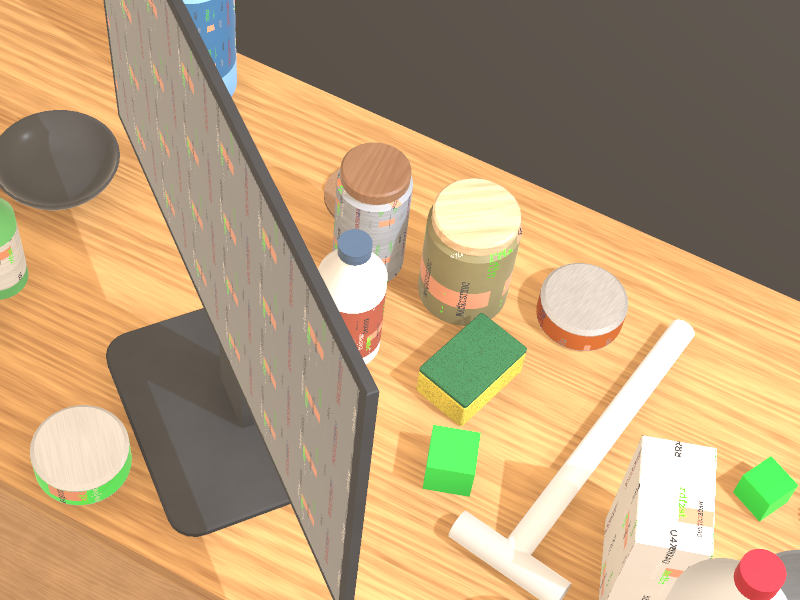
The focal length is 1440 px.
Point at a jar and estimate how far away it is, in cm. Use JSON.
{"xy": [375, 200], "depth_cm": 129.3}
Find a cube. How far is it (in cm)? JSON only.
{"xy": [765, 488], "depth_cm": 127.1}
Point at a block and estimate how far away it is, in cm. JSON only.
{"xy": [451, 460], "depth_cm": 125.5}
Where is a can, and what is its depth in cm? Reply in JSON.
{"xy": [81, 455], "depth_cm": 124.0}
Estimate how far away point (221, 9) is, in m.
1.42
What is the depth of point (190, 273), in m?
1.24
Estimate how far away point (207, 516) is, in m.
1.24
